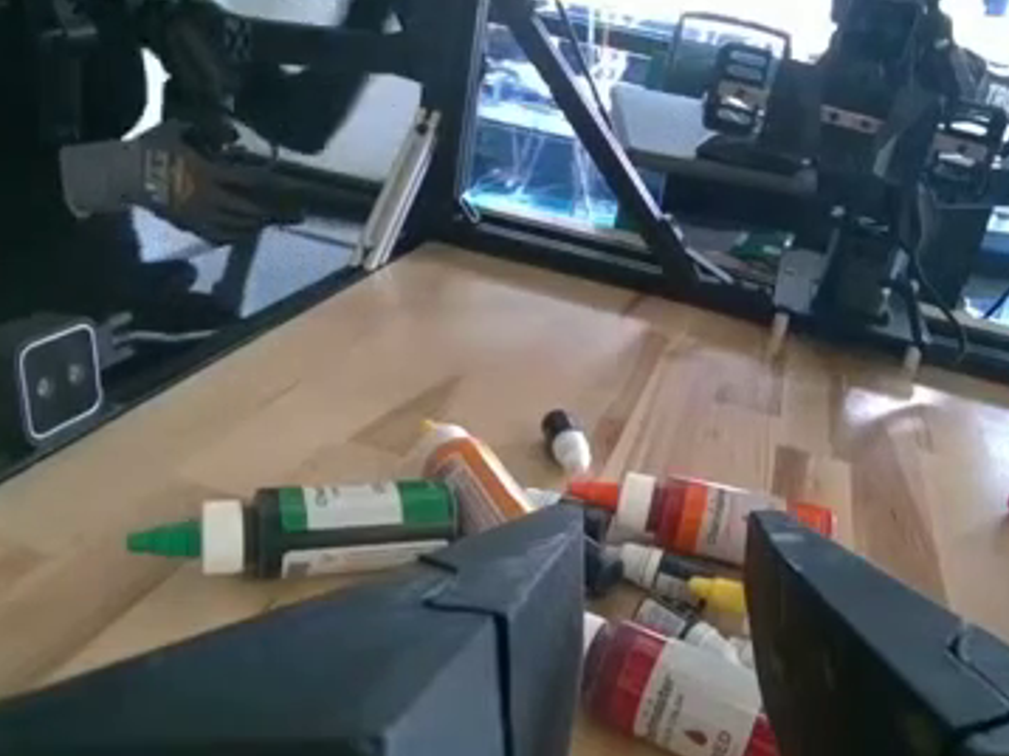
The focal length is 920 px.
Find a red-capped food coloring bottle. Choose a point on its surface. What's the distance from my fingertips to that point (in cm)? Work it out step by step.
Where the fingertips would meet: pixel (678, 544), depth ≈ 10.9 cm
Red-capped food coloring bottle: pixel (669, 695), depth ≈ 29.9 cm
Ahead = object depth − fingertip depth = 29.9 − 10.9 = 19.0 cm
Right of the fingertips ≈ 1.6 cm
Down from the fingertips ≈ 8.2 cm
Distance = √(ahead² + right² + down²) = √(19.0² + 1.6² + 8.2²) = 20.8 cm
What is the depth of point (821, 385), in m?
0.645
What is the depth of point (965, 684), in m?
0.064
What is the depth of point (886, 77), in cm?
56.9
